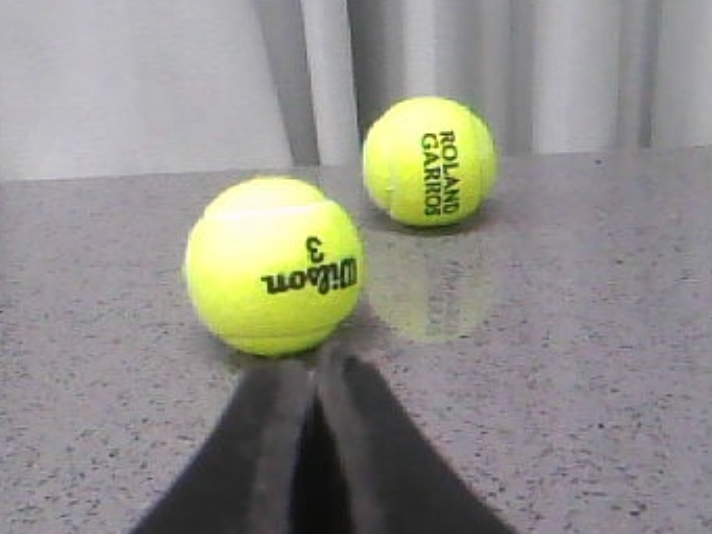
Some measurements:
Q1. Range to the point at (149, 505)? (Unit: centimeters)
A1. 30.9 centimeters

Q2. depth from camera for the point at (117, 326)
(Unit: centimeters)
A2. 43.9 centimeters

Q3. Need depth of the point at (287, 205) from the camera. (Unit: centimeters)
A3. 37.7 centimeters

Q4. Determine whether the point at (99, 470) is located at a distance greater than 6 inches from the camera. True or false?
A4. True

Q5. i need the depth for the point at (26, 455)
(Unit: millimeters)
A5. 343 millimeters

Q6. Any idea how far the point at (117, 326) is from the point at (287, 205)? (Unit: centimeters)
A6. 11.0 centimeters

